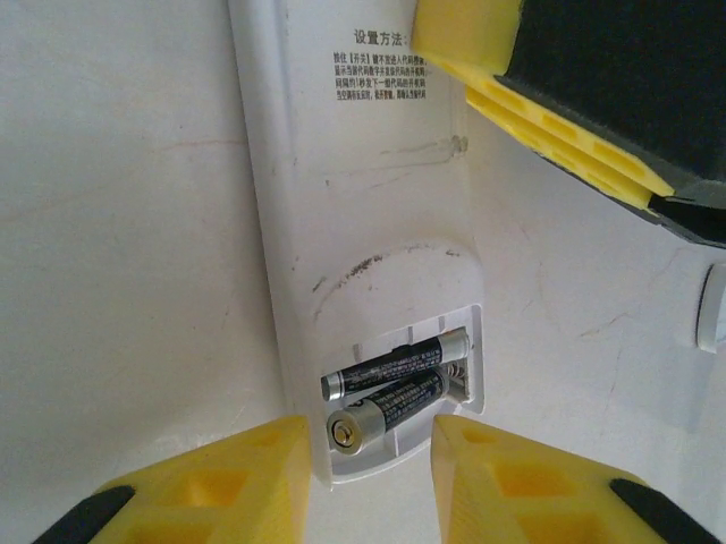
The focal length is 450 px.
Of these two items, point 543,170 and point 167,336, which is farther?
point 543,170

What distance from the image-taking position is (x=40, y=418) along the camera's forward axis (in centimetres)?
8.6

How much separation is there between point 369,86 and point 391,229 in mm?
31

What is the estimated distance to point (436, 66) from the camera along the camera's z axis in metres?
0.102

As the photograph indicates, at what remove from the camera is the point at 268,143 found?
0.087m

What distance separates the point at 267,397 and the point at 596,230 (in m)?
0.142

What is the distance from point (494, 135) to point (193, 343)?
0.105 m

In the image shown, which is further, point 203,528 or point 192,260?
point 192,260

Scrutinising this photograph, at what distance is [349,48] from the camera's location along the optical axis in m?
0.090

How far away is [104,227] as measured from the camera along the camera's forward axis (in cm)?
8.7

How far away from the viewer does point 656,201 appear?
0.326 feet

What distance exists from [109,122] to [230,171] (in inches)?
0.96

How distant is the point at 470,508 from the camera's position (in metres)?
0.063

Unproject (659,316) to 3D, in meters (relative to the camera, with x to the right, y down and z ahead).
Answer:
(0.147, 0.022, 0.219)

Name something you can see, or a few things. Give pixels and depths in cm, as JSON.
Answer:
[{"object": "remote control", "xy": [363, 227], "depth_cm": 9.8}, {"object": "white desk", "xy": [115, 283], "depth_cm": 8.9}]

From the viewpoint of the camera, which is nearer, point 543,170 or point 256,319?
point 256,319

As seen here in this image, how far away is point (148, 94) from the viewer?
0.087m

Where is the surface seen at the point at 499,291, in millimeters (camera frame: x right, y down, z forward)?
(46, 7, 152)
